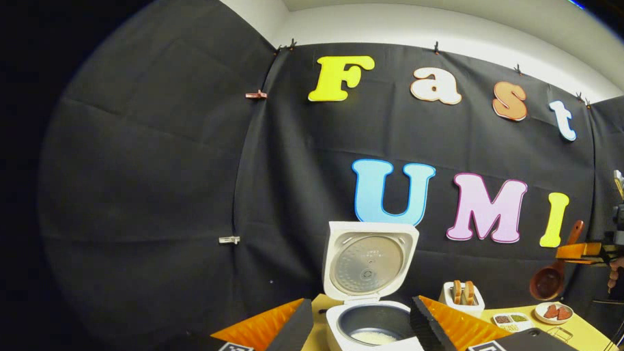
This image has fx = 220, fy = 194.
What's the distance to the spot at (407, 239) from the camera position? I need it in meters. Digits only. 0.485
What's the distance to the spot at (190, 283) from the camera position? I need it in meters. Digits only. 0.654
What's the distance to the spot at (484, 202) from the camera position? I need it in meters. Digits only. 0.661
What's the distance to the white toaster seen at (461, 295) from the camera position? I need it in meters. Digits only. 0.438
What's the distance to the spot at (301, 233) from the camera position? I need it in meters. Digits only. 0.889
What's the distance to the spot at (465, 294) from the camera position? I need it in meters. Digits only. 0.423
